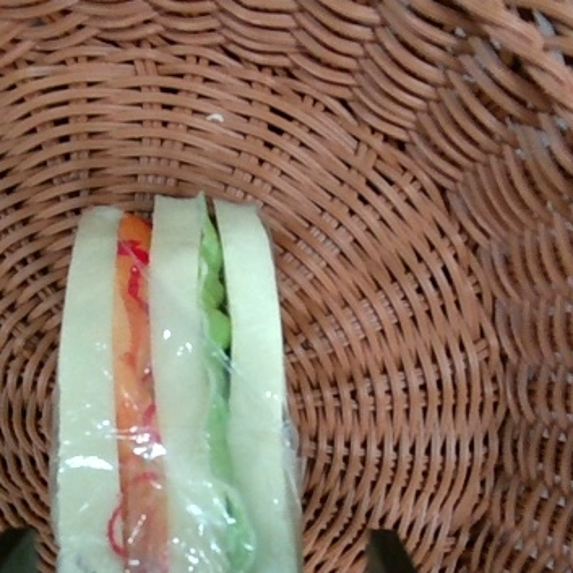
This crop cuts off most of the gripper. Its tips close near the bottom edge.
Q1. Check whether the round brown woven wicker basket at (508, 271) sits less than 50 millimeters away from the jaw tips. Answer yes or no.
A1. no

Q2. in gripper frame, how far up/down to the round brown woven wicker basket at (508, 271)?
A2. up 70 millimeters

